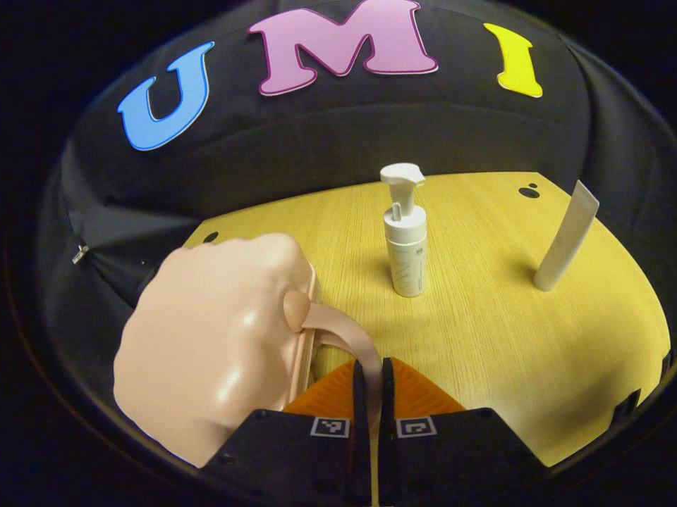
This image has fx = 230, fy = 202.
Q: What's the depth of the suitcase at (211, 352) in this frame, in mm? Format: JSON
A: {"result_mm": 131}
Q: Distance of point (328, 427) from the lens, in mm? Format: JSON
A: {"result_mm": 61}
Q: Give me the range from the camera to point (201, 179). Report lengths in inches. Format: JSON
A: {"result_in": 20.3}
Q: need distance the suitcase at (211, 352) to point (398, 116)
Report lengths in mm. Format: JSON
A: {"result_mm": 524}
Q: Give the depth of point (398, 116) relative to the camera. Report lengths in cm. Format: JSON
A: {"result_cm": 38.7}
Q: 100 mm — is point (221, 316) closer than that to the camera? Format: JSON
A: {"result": false}
